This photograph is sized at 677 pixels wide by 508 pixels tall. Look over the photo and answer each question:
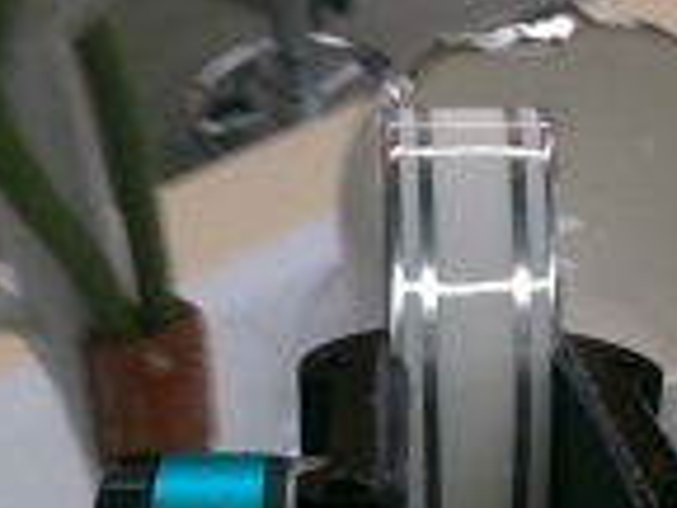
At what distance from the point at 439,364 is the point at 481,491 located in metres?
0.012

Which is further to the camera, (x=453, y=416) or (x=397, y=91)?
(x=397, y=91)

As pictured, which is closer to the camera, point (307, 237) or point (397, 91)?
point (397, 91)

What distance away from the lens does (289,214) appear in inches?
17.91

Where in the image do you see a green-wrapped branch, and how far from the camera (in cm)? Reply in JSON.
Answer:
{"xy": [16, 166], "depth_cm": 15.3}

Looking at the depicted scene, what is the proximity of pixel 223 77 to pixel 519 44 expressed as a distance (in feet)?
4.163

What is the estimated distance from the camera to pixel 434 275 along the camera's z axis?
0.309ft

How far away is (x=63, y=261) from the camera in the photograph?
0.167 meters

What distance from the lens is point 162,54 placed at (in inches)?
72.00

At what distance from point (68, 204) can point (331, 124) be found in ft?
1.170

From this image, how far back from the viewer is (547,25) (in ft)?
0.964

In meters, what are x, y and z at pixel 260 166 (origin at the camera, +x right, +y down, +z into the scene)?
(-0.036, -0.039, 0.486)

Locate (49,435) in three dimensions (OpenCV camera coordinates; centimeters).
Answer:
(-9.8, 6.2, 34.5)

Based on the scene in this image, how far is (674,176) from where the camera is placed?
12.66 inches

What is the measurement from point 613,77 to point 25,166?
212mm

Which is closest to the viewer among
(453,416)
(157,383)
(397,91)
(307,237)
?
(453,416)

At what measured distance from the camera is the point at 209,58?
1.807 metres

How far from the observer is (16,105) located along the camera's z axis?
148 millimetres
